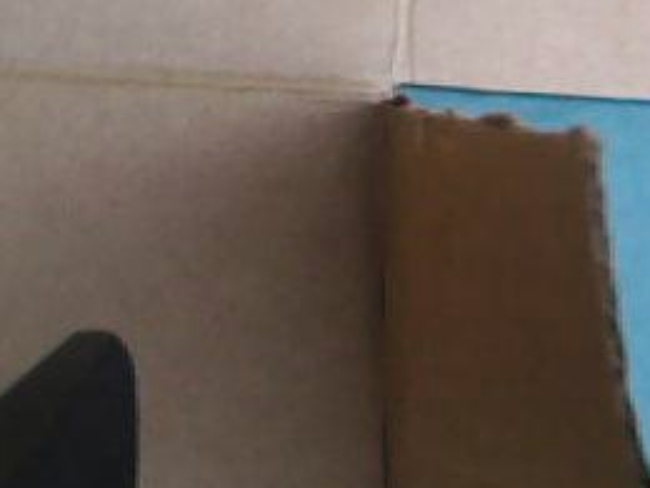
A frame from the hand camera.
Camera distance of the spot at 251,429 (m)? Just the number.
0.179
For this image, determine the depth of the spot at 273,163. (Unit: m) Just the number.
0.178
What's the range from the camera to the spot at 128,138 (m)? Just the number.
0.171
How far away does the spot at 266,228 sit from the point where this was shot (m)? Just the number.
0.178
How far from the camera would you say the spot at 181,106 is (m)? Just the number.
0.174
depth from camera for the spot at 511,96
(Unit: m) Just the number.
0.190
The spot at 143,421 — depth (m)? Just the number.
0.175
